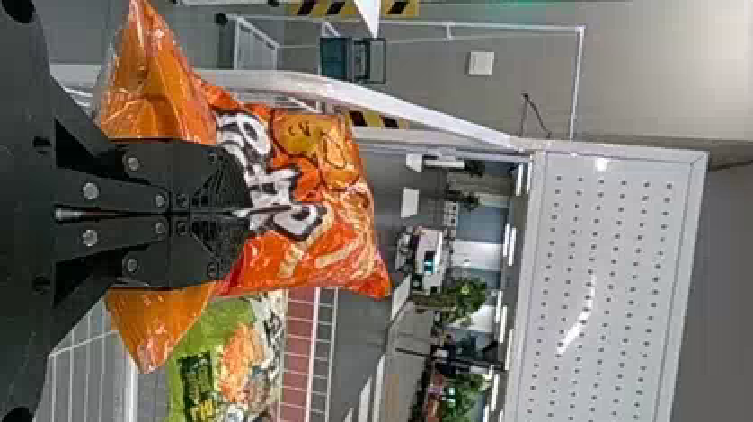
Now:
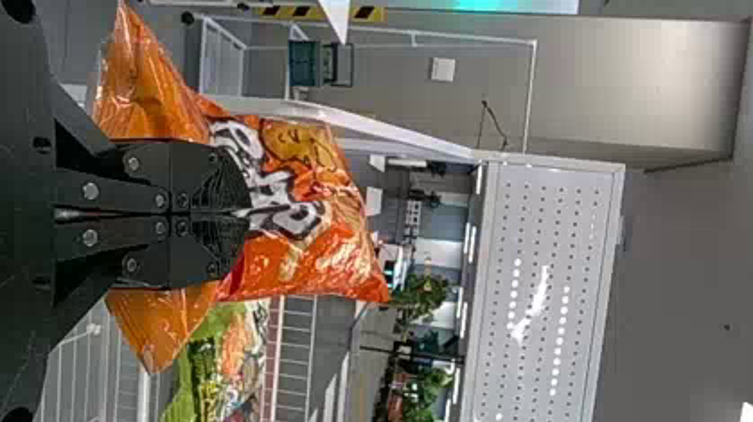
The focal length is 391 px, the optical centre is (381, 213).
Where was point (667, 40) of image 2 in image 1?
[739, 19]
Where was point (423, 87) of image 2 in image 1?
[460, 82]
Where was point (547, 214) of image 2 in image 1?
[606, 211]
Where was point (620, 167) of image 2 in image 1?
[701, 156]
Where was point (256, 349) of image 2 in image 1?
[267, 360]
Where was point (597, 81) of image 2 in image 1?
[653, 70]
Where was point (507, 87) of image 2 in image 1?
[551, 79]
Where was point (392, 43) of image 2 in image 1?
[426, 37]
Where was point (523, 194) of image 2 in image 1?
[577, 189]
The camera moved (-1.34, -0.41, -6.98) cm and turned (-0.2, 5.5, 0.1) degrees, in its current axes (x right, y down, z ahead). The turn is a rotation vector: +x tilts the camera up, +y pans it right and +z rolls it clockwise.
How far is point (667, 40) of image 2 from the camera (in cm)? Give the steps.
Same point in image 1: (739, 19)
Lens distortion: small
With the camera's turn undone = (739, 19) rotated by (0.2, -5.5, -0.1) degrees = (676, 32)
Parallax in x = 676 - 667 = 9 px, too small to triangulate
Depth by eye ≈ 200.4 cm
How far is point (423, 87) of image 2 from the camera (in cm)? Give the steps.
Same point in image 1: (460, 82)
Lens distortion: small
With the camera's turn undone = (460, 82) rotated by (0.2, -5.5, -0.1) degrees = (421, 82)
Parallax in y = 82 - 87 = -5 px, too small to triangulate
Depth by eye ≈ 220.0 cm
